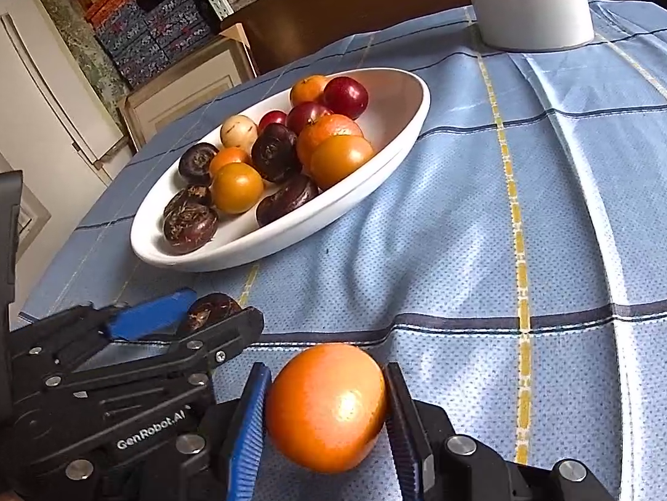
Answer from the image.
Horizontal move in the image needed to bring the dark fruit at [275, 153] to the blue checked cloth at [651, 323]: right.
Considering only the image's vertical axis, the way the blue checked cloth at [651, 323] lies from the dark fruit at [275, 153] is down.
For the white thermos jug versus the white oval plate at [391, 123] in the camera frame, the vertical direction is up.
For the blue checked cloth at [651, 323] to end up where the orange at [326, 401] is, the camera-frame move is 5 inches to the left, 1 inch down and 0 inches back.
